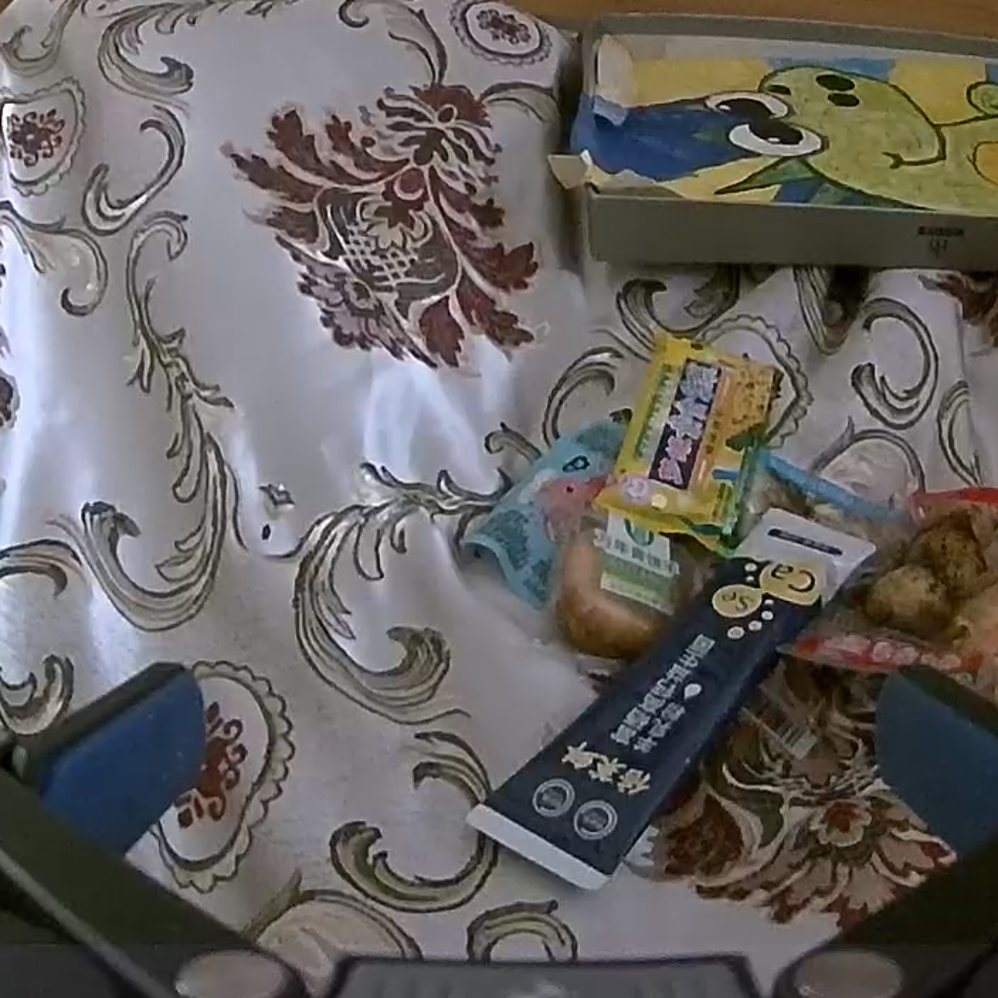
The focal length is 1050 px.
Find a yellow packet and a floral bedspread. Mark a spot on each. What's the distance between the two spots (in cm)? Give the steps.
Yellow packet: at (702, 411), depth ≈ 42.7 cm
Floral bedspread: at (166, 335), depth ≈ 40.7 cm
Difference across the image ≈ 22.0 cm
Depth difference = 42.7 − 40.7 = 2.0 cm
Total distance = √(difference across the image² + depth difference²) = √(22.0² + 2.0²) = 22.1 cm
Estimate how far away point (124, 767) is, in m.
0.108
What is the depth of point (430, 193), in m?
0.504
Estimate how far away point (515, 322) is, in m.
0.498
